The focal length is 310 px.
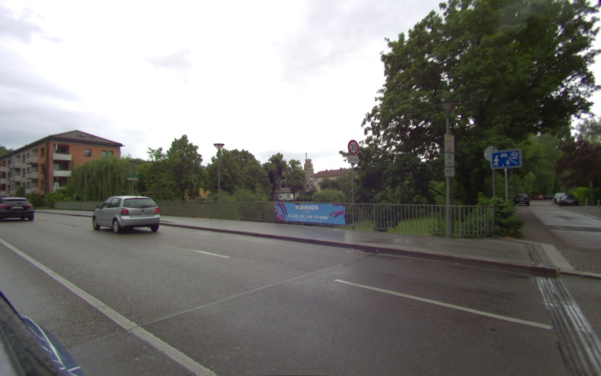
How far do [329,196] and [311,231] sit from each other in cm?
6101

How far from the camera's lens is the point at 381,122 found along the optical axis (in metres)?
19.5

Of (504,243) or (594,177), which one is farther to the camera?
(594,177)

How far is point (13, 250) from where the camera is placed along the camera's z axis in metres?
8.26

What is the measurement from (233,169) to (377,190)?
51.7m

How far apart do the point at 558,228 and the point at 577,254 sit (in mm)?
7316

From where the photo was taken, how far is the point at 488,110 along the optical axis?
801 inches

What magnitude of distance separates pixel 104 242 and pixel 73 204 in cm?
3352

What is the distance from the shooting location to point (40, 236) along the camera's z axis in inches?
448

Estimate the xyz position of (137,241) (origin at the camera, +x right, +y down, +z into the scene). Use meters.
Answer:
(-5.49, 1.85, 10.83)

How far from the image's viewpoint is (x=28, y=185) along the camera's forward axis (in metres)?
61.9

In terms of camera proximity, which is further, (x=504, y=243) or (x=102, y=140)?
(x=102, y=140)

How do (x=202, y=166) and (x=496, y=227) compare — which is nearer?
(x=496, y=227)

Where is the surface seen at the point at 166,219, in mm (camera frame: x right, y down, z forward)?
(-4944, 1221, 11915)

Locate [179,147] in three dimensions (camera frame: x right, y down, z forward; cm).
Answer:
(-2266, -746, 6089)

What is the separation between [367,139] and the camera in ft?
78.7

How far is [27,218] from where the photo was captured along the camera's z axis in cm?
1865

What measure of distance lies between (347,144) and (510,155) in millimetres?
6009

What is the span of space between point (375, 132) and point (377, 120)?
1.51 m

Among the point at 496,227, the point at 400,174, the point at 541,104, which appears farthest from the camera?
the point at 541,104

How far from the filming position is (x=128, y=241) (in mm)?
10751

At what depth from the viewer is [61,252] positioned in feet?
26.6

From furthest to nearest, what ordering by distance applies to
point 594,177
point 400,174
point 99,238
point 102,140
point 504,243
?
point 102,140 → point 594,177 → point 400,174 → point 99,238 → point 504,243
